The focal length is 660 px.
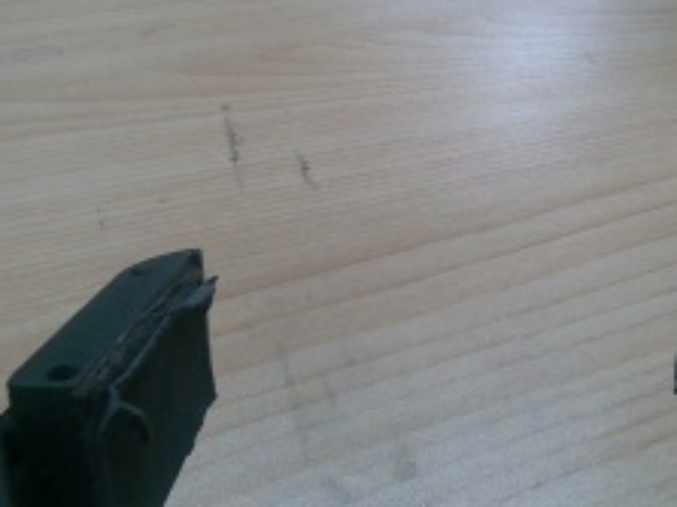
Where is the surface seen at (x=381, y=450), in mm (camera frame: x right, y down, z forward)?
(10, 47, 155)

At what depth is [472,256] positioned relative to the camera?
190 mm

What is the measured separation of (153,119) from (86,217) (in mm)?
46

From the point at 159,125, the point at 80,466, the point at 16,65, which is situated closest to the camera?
the point at 80,466

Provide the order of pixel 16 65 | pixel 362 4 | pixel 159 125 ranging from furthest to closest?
pixel 362 4, pixel 16 65, pixel 159 125

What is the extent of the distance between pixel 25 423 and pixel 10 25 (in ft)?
0.80

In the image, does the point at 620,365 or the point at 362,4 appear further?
the point at 362,4

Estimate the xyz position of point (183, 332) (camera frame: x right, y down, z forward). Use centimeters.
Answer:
(-2.0, 1.0, 8.6)

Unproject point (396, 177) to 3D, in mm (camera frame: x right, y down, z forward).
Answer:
(19, -24, 210)

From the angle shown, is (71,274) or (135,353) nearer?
(135,353)

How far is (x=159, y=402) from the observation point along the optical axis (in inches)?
3.15

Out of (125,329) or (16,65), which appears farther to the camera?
(16,65)

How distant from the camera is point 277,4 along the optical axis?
27.3 cm

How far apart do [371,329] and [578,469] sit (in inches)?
2.41

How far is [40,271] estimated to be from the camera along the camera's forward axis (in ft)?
0.62

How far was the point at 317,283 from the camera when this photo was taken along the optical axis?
7.29 inches

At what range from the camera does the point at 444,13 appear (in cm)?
26.8

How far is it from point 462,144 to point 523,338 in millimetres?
76

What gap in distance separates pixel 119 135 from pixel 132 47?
0.05 m

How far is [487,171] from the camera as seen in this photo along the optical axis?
0.21 meters

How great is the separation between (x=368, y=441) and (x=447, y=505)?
2.3 cm

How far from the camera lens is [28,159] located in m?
0.22

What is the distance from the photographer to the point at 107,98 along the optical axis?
23.6 cm
